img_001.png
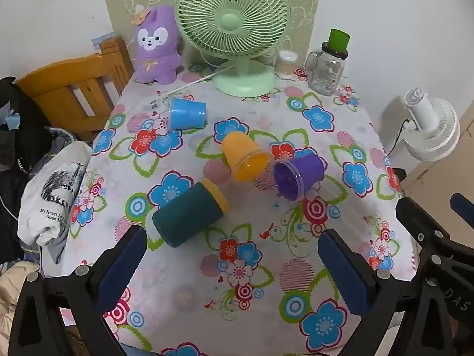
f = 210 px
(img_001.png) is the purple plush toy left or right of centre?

left

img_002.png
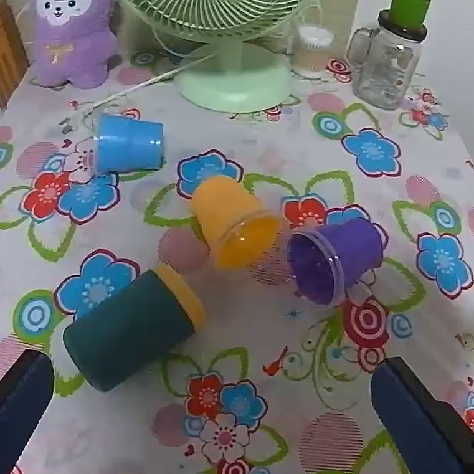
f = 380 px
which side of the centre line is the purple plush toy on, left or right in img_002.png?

left

